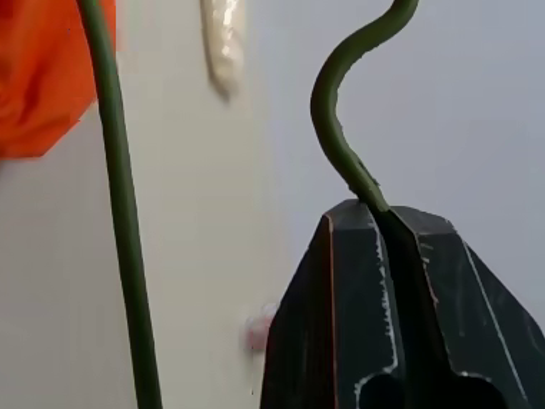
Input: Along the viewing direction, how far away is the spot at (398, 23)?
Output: 8.4 cm
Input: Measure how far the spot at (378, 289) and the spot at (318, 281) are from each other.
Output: 0.8 cm
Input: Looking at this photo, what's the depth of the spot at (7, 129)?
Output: 21.7 cm
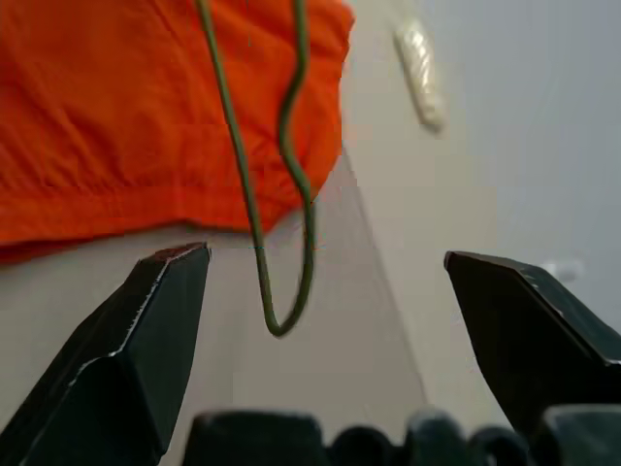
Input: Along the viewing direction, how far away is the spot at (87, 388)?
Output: 5.5 cm
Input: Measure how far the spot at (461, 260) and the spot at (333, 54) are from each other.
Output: 24.3 cm
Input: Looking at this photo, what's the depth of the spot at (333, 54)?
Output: 29.1 cm
